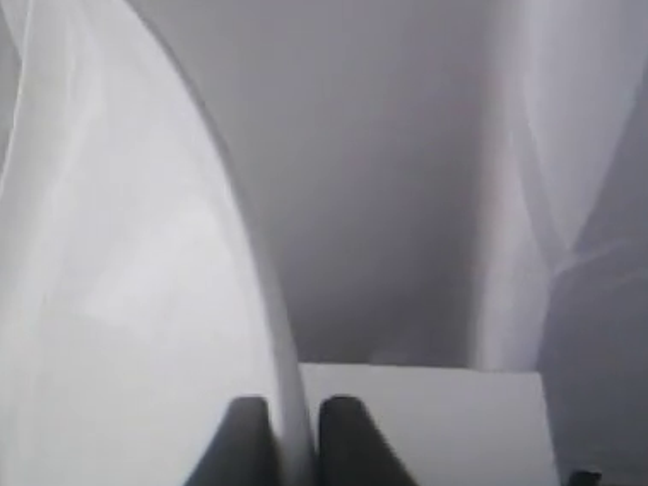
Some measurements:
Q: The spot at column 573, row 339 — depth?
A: 18.7 in
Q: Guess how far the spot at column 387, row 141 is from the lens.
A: 17.4 in
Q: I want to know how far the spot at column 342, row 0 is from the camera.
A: 14.7 in
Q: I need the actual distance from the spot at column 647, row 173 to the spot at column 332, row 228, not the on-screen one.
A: 6.9 in
